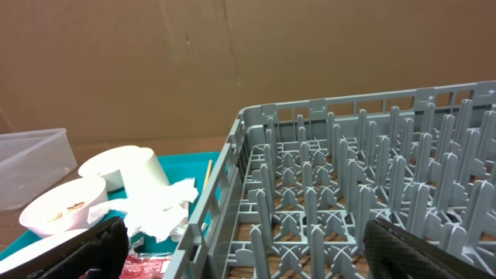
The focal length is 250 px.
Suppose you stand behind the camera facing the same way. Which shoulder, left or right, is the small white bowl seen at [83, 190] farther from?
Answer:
right
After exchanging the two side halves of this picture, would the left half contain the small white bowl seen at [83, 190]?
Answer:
no
